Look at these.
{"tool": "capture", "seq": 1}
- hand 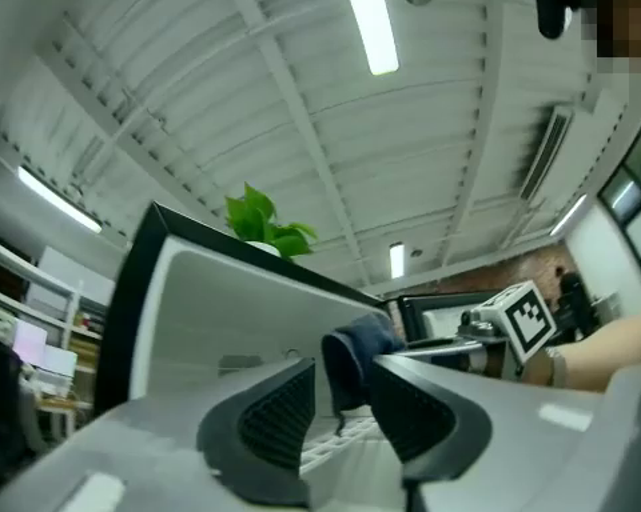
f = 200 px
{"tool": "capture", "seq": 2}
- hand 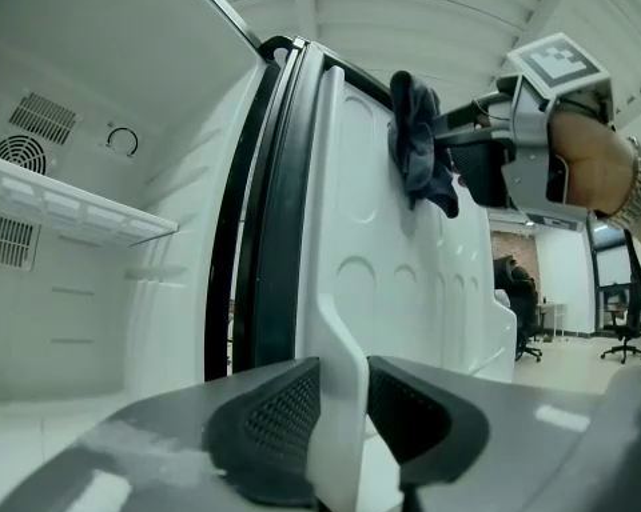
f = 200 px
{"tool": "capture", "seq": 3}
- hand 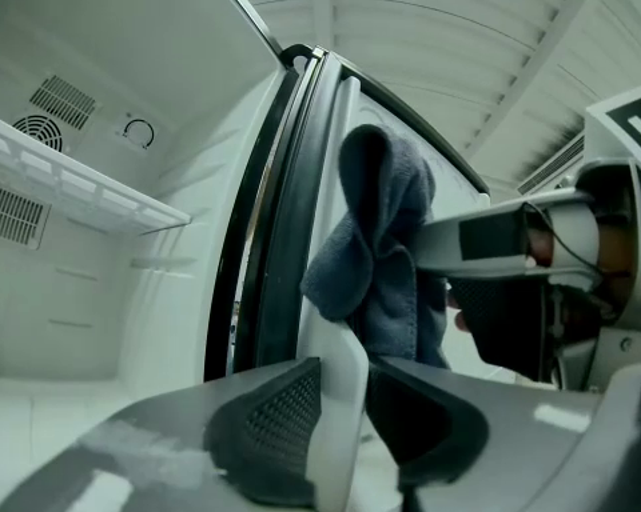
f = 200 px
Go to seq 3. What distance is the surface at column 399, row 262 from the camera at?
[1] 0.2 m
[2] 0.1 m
2
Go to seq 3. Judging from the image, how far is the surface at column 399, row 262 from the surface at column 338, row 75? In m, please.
0.2 m.
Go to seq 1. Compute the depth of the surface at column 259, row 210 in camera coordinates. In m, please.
0.4 m.
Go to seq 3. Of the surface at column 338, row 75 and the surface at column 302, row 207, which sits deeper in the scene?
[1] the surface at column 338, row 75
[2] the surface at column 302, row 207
1
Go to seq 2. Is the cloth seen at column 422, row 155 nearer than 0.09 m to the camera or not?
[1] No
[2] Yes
1
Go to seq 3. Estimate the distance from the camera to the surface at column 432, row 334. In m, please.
0.1 m.
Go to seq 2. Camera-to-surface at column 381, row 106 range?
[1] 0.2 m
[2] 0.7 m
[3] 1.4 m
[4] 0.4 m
1
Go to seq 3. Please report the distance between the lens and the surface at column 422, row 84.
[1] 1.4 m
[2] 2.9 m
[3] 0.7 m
1
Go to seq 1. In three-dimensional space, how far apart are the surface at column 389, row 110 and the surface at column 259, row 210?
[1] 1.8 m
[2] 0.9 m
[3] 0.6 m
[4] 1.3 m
1
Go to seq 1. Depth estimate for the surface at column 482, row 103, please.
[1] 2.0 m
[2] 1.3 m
2
